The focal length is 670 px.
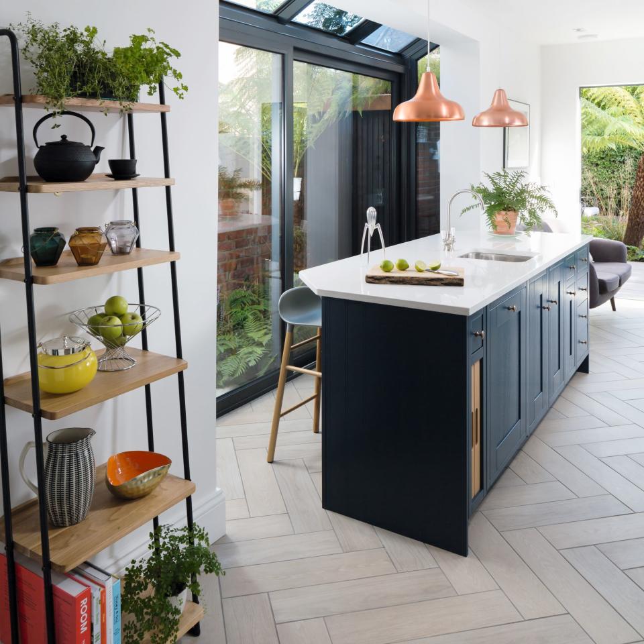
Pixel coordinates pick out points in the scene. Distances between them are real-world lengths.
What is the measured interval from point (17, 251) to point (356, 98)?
12.0 feet

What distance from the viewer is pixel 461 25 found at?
496 cm

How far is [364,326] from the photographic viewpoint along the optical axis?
2602 millimetres

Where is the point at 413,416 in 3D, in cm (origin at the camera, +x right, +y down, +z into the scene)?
(34, 36, 254)

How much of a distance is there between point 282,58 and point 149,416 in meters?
2.69

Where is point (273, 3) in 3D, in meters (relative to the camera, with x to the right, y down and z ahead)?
(-0.28, -1.83, 3.88)

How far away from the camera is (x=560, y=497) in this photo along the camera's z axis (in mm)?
2939

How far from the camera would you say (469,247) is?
4004 millimetres

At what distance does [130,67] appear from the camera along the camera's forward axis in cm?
169

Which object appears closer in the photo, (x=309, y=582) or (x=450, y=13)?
(x=309, y=582)

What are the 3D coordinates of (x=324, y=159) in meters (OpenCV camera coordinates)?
(0.02, -1.11, 4.61)

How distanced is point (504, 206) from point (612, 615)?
2811 millimetres

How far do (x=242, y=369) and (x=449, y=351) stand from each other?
6.37 ft

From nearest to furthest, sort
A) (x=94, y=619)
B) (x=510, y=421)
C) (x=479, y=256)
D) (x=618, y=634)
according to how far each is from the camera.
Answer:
(x=94, y=619)
(x=618, y=634)
(x=510, y=421)
(x=479, y=256)

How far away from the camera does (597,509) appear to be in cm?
284

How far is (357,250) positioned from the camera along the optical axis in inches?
200

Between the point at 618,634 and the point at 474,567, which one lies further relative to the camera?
the point at 474,567

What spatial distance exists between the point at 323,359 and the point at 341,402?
0.18m

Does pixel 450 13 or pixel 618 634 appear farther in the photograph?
pixel 450 13

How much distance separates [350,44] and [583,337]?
2580mm

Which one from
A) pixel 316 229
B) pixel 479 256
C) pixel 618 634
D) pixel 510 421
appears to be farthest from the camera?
pixel 316 229

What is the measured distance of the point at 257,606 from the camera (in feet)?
7.33

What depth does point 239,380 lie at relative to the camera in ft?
13.4
